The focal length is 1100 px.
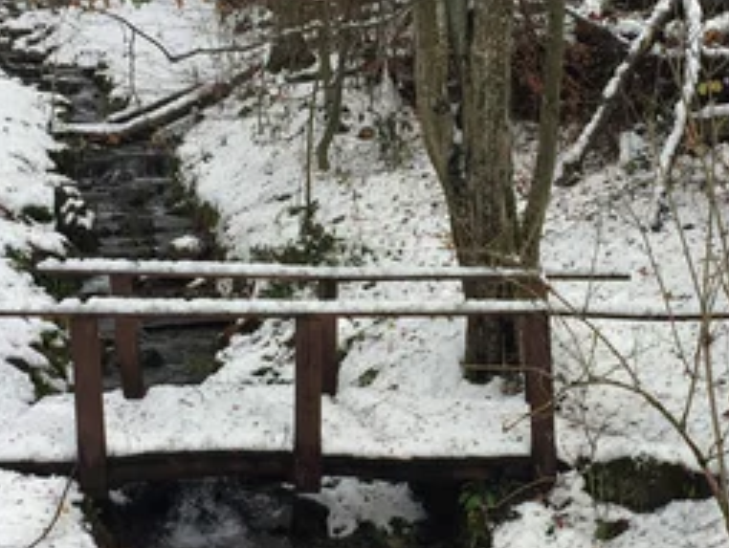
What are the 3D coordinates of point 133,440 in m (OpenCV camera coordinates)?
(-1.51, 1.11, 7.64)

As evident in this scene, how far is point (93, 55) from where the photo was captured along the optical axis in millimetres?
22777

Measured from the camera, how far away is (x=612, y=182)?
1119 cm

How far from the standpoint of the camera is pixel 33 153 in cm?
1618

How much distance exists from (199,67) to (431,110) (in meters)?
11.3

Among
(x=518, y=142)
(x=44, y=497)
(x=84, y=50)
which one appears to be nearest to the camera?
(x=44, y=497)

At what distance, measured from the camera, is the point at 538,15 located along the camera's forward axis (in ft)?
41.3

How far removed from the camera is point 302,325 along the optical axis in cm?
746

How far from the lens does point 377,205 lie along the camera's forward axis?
12544 millimetres

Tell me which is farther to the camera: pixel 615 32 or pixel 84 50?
pixel 84 50

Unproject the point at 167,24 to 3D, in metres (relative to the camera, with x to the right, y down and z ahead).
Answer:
(-3.85, -4.98, 22.67)

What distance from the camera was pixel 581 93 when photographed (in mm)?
12218

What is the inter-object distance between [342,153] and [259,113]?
6.36 ft

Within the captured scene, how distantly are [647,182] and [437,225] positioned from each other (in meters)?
2.24

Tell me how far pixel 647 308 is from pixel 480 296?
89.3 inches

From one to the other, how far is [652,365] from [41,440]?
4.41m

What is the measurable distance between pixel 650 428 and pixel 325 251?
17.5ft

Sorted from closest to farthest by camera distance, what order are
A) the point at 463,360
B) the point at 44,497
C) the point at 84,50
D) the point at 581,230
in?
1. the point at 44,497
2. the point at 463,360
3. the point at 581,230
4. the point at 84,50

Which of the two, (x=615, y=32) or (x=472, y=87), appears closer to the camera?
(x=472, y=87)

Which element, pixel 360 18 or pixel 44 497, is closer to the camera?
pixel 44 497

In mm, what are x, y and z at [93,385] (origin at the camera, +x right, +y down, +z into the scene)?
(-1716, 718, 7391)

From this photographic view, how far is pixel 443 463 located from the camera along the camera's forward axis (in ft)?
24.2

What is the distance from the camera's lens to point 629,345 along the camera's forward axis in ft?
28.0
